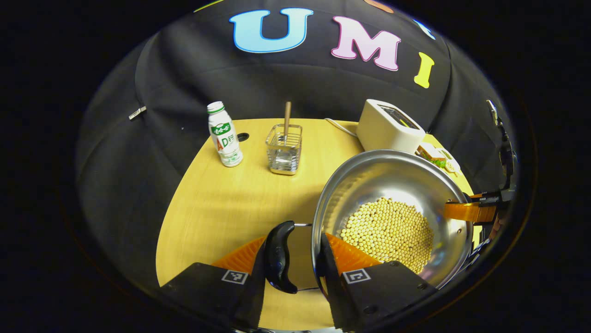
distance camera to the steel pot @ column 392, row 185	9 in
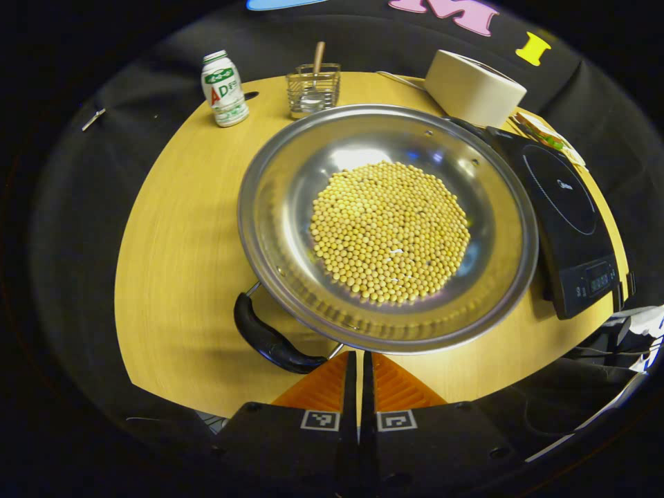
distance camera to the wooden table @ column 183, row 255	9 in
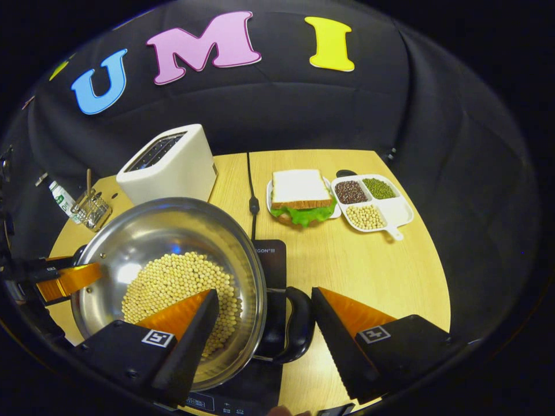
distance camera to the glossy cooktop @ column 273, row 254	10 in
